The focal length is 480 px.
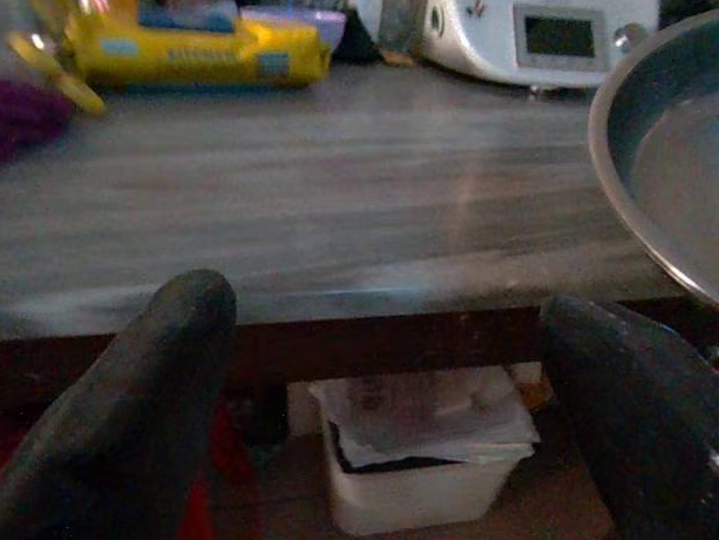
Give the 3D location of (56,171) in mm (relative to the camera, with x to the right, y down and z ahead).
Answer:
(-162, -52, 253)

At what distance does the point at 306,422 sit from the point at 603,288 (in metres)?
0.73

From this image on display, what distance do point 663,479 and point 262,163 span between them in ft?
0.85

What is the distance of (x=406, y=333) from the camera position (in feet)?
0.66

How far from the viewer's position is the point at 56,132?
301 mm

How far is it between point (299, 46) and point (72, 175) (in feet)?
0.85

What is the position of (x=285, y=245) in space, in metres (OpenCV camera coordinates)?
(-0.033, -0.011, 0.212)

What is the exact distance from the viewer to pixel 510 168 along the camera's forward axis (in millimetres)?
314

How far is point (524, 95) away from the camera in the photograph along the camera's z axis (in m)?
0.52

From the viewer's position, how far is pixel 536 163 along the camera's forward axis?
1.084ft

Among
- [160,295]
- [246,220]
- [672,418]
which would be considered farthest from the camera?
[246,220]

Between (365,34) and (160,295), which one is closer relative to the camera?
(160,295)

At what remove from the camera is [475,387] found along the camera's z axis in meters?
0.74

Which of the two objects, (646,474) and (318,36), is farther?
(318,36)

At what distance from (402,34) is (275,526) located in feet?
2.66

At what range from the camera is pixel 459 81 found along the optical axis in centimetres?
55.4

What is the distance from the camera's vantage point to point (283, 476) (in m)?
0.88

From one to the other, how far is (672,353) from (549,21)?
1.950 feet

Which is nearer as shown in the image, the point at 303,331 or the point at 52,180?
the point at 303,331

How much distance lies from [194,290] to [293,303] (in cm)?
10.1

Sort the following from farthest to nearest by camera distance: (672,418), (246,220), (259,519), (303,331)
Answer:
(259,519) → (246,220) → (303,331) → (672,418)

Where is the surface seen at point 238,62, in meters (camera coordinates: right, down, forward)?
(-0.106, -0.182, 0.418)

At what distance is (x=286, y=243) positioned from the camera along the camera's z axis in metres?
0.21
